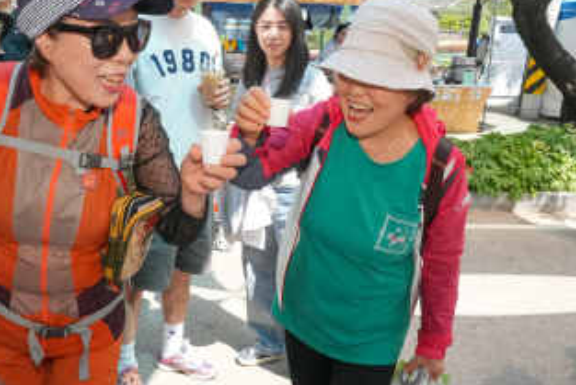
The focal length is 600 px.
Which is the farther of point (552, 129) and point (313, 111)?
point (552, 129)

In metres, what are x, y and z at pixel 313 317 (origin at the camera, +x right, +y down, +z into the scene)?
(0.08, 0.42, 2.04)

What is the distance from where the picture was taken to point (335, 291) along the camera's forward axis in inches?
78.6

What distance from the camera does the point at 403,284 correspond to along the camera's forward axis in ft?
6.62

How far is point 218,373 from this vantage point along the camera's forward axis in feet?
11.6

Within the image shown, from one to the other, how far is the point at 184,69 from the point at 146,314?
6.78ft

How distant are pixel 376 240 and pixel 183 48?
4.90 ft

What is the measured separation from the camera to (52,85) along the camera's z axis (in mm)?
1710

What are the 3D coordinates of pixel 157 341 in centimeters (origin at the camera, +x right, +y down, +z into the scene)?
(-86, 98, 385)

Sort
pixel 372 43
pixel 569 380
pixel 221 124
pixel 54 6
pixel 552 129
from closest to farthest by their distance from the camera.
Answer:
pixel 54 6, pixel 372 43, pixel 221 124, pixel 569 380, pixel 552 129

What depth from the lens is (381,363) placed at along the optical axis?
2.03 meters

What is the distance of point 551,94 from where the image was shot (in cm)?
1396

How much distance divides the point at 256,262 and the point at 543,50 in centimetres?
735

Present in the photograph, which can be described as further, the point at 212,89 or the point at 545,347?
the point at 545,347

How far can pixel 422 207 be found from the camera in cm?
191

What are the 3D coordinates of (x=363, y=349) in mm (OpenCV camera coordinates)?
(235, 508, 2000)

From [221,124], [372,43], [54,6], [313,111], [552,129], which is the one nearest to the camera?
[54,6]

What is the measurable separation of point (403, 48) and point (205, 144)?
2.14ft

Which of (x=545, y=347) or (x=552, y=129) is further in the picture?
(x=552, y=129)

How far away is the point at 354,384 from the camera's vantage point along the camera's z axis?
6.66 ft

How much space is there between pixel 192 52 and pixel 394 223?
4.89 ft

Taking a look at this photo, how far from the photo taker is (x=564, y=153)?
7559mm

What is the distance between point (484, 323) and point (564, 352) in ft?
1.66
